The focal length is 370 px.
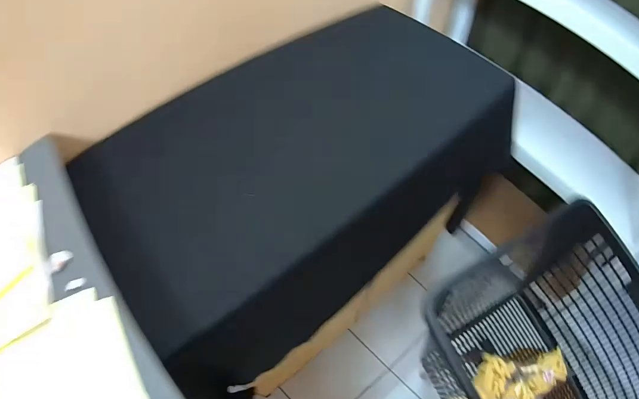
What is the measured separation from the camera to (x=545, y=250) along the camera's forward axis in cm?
69.7

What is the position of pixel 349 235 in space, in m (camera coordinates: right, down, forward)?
(0.047, 0.056, 0.574)

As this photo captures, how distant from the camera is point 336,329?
42.44 inches

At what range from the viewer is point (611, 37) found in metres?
0.598

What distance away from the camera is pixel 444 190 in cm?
73.5

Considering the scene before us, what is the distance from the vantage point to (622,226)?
779 mm

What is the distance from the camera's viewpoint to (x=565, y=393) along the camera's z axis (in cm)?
63.8

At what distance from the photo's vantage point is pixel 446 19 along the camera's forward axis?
114.4 centimetres

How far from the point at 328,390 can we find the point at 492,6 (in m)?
1.368

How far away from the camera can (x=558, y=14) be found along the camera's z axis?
649 mm

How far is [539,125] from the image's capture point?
2.889 feet

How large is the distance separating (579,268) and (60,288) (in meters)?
0.904

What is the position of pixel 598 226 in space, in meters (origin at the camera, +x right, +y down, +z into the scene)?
(0.549, 0.058, 0.567)

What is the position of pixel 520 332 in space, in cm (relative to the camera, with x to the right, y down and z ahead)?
(48.1, 32.0, 74.4)
